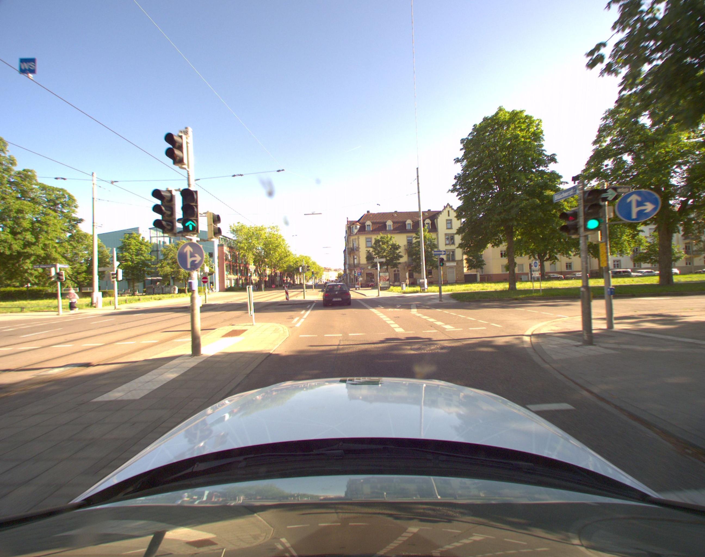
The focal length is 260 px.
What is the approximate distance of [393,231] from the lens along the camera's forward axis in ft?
189

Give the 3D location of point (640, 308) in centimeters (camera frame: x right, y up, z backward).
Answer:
(1106, -122, -1028)

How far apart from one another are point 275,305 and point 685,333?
58.5 ft

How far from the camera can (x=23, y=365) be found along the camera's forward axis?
17.6 feet

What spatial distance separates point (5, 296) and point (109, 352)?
73640 millimetres

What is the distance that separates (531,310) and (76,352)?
14473mm

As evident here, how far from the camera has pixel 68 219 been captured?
22.9 meters

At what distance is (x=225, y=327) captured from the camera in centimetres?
857

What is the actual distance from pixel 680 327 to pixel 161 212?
1185 centimetres

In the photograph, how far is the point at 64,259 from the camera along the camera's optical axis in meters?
23.1

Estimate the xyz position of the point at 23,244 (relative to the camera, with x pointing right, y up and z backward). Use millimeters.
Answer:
(-22818, 2165, -18033)

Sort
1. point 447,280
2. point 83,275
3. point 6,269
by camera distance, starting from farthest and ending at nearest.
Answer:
point 447,280
point 83,275
point 6,269

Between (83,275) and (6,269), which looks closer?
(6,269)

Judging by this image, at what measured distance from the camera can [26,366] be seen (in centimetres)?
530

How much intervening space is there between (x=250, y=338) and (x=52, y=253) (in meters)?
26.9

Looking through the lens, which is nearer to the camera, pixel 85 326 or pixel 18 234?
pixel 85 326

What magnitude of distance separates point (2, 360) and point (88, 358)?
6.55 feet

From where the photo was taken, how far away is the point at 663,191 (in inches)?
773

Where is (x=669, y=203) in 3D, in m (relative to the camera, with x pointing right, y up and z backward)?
(21.33, 4.94, -18.04)

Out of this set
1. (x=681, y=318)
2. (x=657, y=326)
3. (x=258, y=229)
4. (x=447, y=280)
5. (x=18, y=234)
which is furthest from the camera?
(x=258, y=229)

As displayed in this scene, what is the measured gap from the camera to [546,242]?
41.0 meters

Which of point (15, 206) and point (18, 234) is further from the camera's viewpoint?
point (18, 234)

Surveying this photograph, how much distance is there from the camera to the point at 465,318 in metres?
9.44
